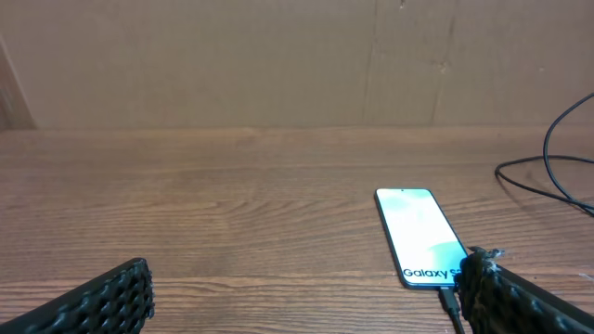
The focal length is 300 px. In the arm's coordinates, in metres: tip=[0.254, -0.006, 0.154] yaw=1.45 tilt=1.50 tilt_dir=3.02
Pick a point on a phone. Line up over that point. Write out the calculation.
Phone: pixel (423, 240)
Spot straight below the gripper: below the image
Error right in the image ~ 0.140 m
Error up in the image ~ 0.178 m
Image right, in the arm's axes = (cos(yaw), sin(yaw)) = (cos(1.45), sin(1.45)) = (0.121, 0.993)
Image up, in the arm's axes = (-sin(yaw), cos(yaw)) = (-0.993, 0.121)
Move = error right * image right + error up * image up = 0.140 * (0.121, 0.993) + 0.178 * (-0.993, 0.121) = (-0.160, 0.161) m
New position = tip + move = (0.254, -0.006) + (-0.160, 0.161) = (0.094, 0.155) m
Distance to move = sqrt((-0.160)**2 + 0.161**2) = 0.227 m
Already lined up (within 0.02 m)? 0.227 >= 0.02, so no
